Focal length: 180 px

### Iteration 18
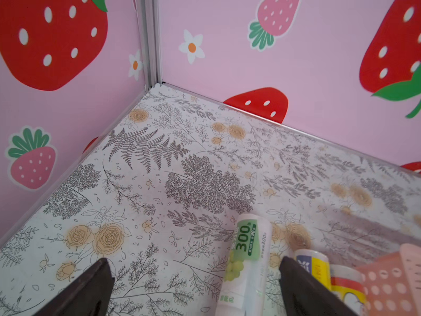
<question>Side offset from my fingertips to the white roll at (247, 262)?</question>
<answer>Estimate: 5.7cm to the right.</answer>

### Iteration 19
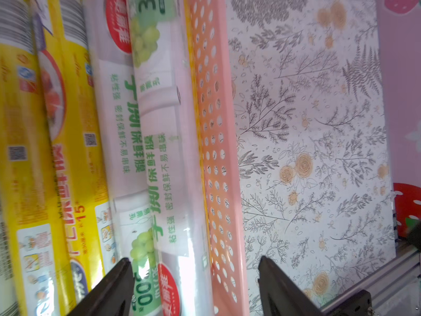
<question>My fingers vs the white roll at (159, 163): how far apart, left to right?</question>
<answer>Roughly 3.3cm to the left for the white roll at (159, 163).</answer>
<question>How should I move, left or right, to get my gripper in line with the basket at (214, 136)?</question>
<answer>The basket at (214, 136)? right.</answer>
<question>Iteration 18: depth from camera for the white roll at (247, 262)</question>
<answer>It's about 20.7cm away.</answer>
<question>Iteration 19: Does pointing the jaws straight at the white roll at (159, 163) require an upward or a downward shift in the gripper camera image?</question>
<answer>Should be up.</answer>
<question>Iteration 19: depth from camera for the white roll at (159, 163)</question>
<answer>14.8cm or so.</answer>
